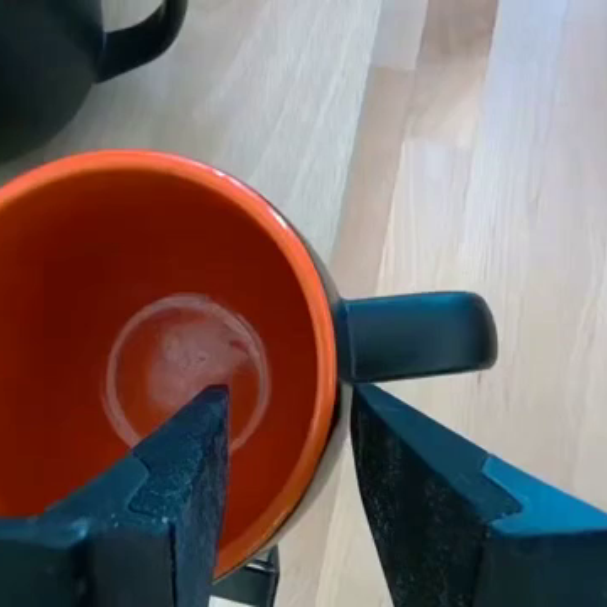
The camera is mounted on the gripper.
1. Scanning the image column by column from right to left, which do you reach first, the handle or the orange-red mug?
The handle.
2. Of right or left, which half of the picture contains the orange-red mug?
Left.
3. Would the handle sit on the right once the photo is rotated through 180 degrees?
No.
